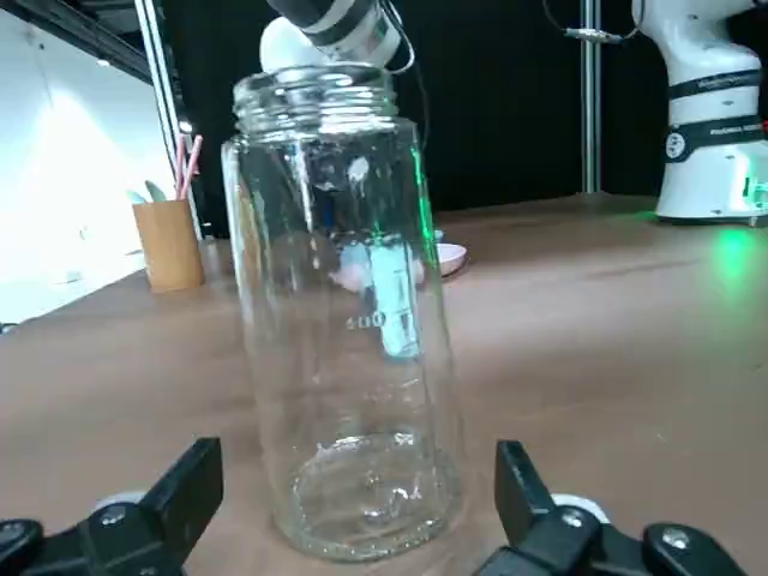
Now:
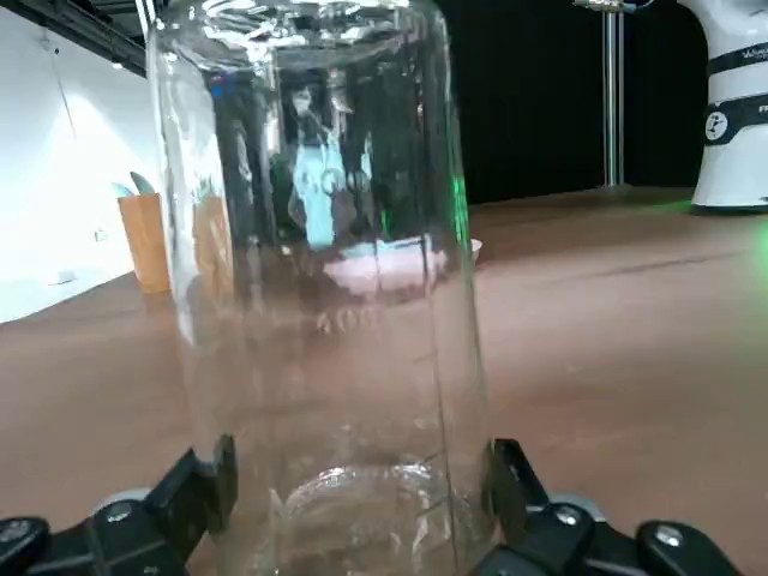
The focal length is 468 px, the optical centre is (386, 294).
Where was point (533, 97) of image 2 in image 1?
[516, 109]
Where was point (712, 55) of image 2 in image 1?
[671, 83]
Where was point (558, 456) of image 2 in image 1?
[522, 418]
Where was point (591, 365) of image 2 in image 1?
[553, 353]
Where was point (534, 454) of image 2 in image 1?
[505, 417]
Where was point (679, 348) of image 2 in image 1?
[624, 340]
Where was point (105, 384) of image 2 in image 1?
[143, 371]
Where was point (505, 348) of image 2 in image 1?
[485, 340]
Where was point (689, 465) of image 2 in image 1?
[615, 421]
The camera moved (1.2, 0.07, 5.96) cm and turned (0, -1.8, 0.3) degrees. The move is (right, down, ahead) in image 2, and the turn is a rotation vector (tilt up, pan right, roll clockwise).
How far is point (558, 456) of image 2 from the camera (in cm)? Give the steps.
In image 1: (522, 418)
Lens distortion: small
Without the rotation = (522, 418) rotated by (0, 1.8, -0.3) degrees = (539, 418)
Shift in y = 418 - 456 = -38 px
Pixels from centre = 418 - 294 = 124 px
Depth = (focal length * move down - pixels from centre * move ahead) / shift = (468 * 0.07 - 124 * 5.96) / (-38) = (32.76 - 739.04) / (-38) = -706.28 / (-38) = 18.6 cm
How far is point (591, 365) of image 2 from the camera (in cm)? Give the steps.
In image 1: (553, 353)
Lens distortion: small
Without the rotation = (553, 353) rotated by (0, 1.8, -0.3) degrees = (570, 353)
Shift in x = 570 - 591 = -21 px
Pixels from centre = 570 - 386 = 184 px
Depth = (focal length * move right - pixels from centre * move ahead) / shift = (468 * 1.2 - 184 * 5.96) / (-21) = (561.6 - 1096.64) / (-21) = -535.04 / (-21) = 25.5 cm
